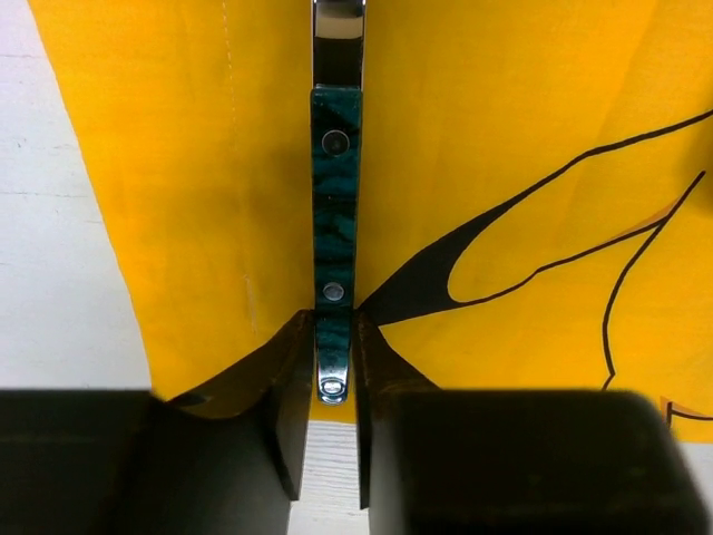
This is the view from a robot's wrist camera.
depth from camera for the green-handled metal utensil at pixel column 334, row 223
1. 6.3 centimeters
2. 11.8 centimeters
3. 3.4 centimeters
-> 2
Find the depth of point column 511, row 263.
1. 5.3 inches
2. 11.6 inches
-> 1
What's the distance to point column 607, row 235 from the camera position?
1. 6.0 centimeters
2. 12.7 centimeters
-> 2
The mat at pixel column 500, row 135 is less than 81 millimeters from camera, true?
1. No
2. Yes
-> 1
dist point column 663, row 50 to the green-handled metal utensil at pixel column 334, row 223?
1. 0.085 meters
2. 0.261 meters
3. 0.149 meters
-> 1
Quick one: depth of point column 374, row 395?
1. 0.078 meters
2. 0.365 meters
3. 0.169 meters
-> 1
